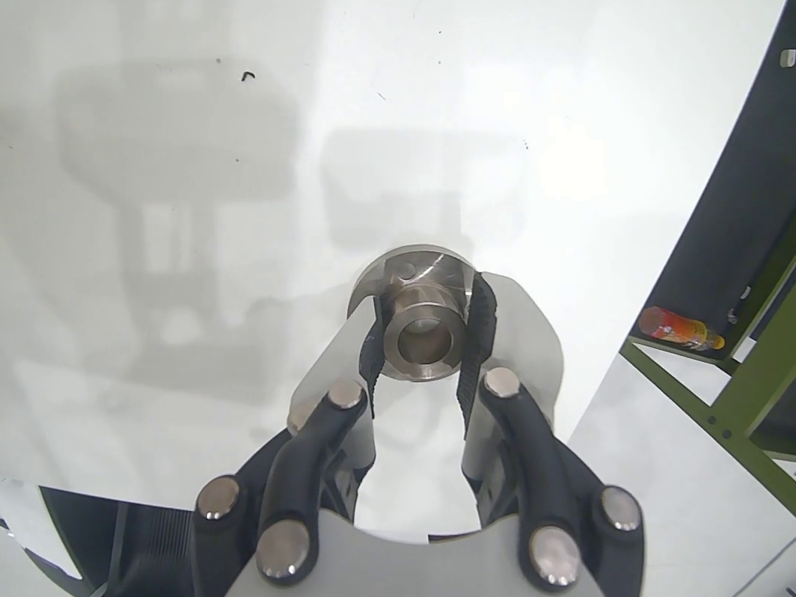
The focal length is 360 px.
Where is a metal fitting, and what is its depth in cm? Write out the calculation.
Position in the image: (422, 285)
Opposite edges: (398, 378), (417, 246)
Apparent size = sqrt((417 - 398)^2 + (378 - 246)^2) = 133 px
True size ≈ 4.7 cm
Distance = focal length * true size / apparent size = 360 * 4.7 / 133 = 12.7 cm
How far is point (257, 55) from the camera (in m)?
0.103
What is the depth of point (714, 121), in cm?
12.4
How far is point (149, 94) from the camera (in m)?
0.104
